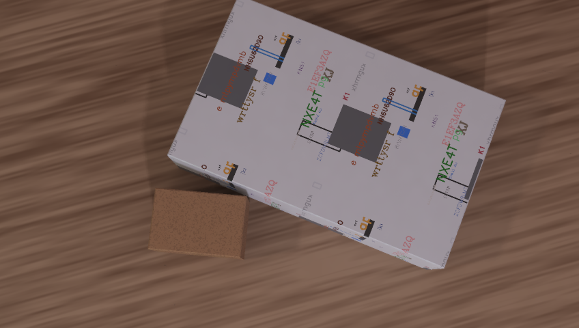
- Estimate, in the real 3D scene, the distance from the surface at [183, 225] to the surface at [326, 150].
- About 11 centimeters
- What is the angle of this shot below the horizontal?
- About 81 deg
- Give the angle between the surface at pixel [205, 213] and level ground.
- About 0 deg
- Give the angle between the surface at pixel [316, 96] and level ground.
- About 0 deg
